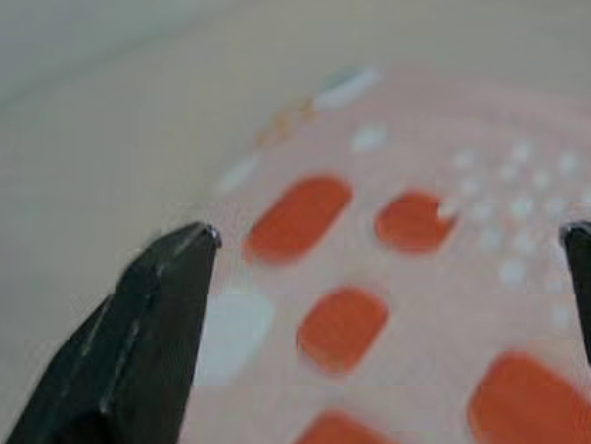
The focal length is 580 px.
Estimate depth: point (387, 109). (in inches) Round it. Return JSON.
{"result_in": 16}
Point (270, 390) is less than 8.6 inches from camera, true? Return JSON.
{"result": false}
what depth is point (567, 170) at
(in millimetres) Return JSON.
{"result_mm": 327}
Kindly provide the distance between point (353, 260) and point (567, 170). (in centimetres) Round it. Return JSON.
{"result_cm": 14}
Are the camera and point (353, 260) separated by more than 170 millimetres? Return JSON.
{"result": true}
